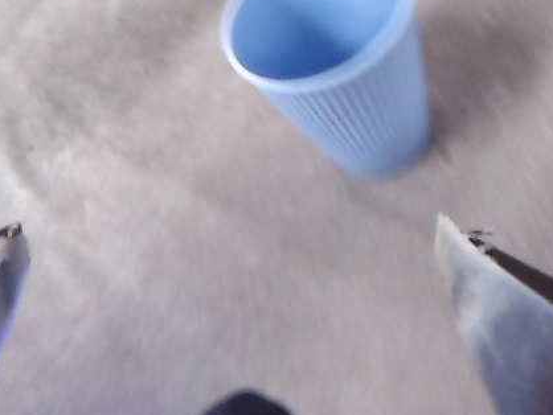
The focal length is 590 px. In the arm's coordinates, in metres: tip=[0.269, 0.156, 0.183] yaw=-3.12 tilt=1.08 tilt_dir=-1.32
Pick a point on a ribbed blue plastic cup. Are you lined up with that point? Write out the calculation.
Ribbed blue plastic cup: at (320, 31)
Spot straight below the gripper: (384, 413)
Gap right in the image ≈ 0.005 m (measured in the arm's xy plane; from this camera angle, the point appears left of the landing spot)
Gap up in the image ≈ 0.166 m
Image right, in the arm's axes = (cos(yaw), sin(yaw)) = (cos(-3.12), sin(-3.12)) = (-1.000, -0.022)
Image up, in the arm's axes = (-sin(yaw), cos(yaw)) = (0.022, -1.000)
Move = gap right * image right + gap up * image up = 0.005 * (-1.000, -0.022) + 0.166 * (0.022, -1.000) = (-0.001, -0.166) m
New position = tip + move = (0.269, 0.156) + (-0.001, -0.166) = (0.268, -0.010) m
Length of the move = sqrt((-0.001)^2 + (-0.166)^2) = 0.166 m
Lined up (within 0.02 m)? 0.166 >= 0.02, so no
